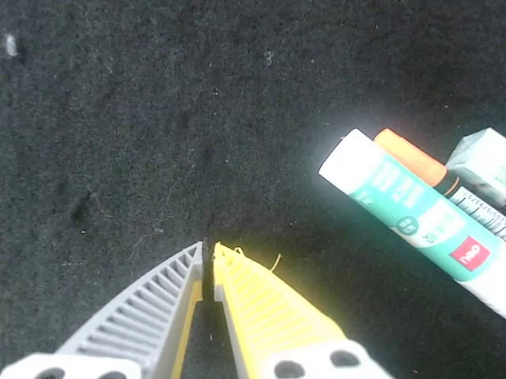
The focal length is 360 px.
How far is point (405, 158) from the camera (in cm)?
13.1
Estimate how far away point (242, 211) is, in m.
0.14
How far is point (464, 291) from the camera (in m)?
0.14
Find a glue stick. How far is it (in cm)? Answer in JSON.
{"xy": [359, 167], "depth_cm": 12.4}
